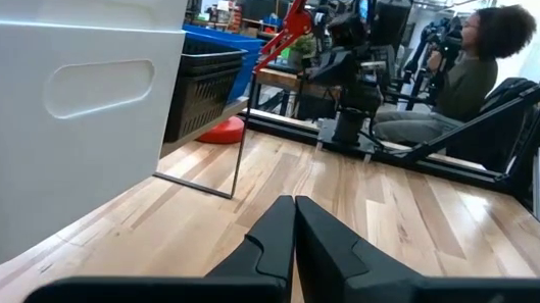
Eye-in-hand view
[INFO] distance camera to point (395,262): 6.4 cm
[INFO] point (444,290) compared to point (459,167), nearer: point (444,290)
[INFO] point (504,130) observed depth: 68.9 cm
